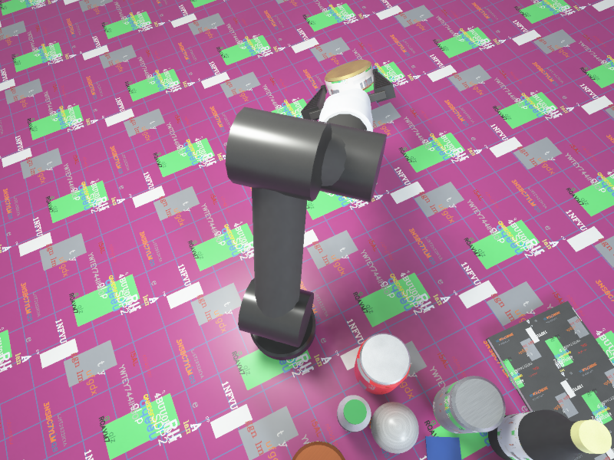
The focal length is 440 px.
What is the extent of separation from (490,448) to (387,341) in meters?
0.229

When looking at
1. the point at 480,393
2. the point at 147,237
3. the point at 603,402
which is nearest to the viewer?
the point at 480,393

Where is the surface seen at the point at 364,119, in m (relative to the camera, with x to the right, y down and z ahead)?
(0.074, -0.140, 0.553)

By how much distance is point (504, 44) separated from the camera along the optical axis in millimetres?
972

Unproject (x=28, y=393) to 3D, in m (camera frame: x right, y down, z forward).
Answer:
(-0.446, 0.262, 0.696)

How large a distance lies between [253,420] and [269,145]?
448mm

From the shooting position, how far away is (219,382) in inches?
27.08

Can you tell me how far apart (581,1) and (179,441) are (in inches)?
49.09

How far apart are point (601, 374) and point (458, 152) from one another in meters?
0.444

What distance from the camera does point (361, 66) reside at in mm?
743

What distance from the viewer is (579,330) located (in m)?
0.680

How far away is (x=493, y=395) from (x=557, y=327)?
0.218 meters

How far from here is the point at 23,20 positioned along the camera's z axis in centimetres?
109.7

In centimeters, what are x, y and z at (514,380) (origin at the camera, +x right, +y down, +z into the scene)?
(31.2, 22.6, 65.3)

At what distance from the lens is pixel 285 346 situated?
0.672 metres

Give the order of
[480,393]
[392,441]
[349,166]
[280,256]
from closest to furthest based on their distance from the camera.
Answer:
[349,166] → [280,256] → [480,393] → [392,441]

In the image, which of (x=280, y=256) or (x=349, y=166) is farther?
(x=280, y=256)

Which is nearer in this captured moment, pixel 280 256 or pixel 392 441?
pixel 280 256

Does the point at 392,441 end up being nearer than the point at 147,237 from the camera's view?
Yes

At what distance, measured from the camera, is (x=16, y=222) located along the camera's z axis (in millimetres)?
838

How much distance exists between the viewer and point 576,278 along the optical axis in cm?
72.9

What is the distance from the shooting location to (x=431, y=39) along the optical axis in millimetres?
990

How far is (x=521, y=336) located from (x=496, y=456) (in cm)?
17.9
